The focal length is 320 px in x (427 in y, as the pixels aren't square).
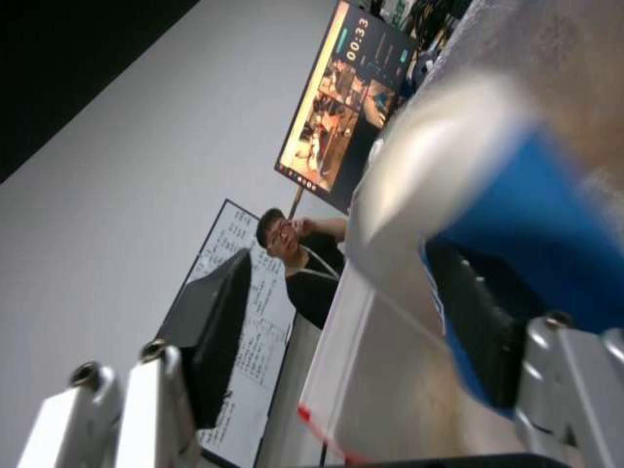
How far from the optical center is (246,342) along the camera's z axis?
7.654ft

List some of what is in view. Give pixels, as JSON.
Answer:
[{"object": "blue-and-white paper cup", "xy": [527, 221]}]

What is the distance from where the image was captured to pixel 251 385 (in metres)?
2.258
